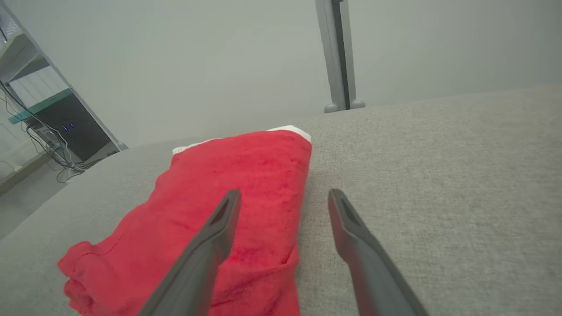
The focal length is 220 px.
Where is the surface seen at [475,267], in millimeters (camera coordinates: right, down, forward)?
(103, 49, 111)

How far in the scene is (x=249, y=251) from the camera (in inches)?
4.66

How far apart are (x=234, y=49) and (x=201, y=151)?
1.738ft

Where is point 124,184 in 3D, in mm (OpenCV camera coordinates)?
(-236, 13, 326)

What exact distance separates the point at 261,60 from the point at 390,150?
518 millimetres

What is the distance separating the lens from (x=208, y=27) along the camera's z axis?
1.888ft

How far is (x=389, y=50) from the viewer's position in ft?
1.65

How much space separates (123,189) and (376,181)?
13.20 inches

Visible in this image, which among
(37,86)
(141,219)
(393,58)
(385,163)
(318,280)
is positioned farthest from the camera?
(37,86)

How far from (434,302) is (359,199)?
7.9 centimetres

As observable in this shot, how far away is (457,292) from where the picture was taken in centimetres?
10.6

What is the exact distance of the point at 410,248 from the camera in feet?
0.42

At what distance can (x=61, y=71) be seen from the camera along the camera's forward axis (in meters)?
0.81

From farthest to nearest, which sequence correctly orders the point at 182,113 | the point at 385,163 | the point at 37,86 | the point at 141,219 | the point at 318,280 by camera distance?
1. the point at 37,86
2. the point at 182,113
3. the point at 385,163
4. the point at 141,219
5. the point at 318,280

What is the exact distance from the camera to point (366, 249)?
0.07m

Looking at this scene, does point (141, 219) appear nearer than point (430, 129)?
Yes

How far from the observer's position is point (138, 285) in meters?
0.13

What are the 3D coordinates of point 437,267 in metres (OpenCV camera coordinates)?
(0.087, 0.050, 0.117)

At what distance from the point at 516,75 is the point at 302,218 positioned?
63.9 cm

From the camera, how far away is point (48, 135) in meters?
1.51

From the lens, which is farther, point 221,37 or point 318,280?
point 221,37

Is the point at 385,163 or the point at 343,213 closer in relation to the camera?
the point at 343,213

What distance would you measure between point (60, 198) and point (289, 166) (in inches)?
18.14
